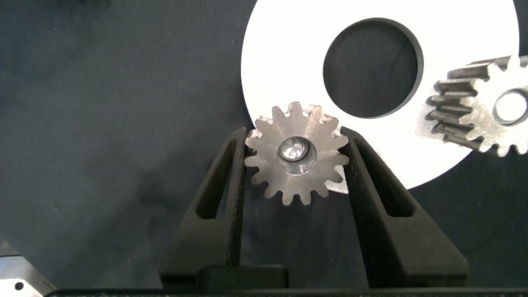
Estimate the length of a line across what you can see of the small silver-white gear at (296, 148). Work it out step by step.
Physical span ~ 3.7 cm
Opposite edges: (294, 102), (298, 194)
Apparent span = sqrt((298 - 294)**2 + (194 - 102)**2) = 92 px
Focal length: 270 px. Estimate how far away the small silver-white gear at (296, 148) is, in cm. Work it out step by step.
Depth = focal length * physical span / apparent span = 270 * 3.7 / 92 = 10.9 cm
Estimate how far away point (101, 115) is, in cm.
16.8
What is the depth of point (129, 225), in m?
0.182
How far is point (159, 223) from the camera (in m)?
0.179
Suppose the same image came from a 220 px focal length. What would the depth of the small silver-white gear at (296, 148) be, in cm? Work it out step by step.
Depth = focal length * physical span / apparent span = 220 * 3.7 / 92 = 8.8 cm
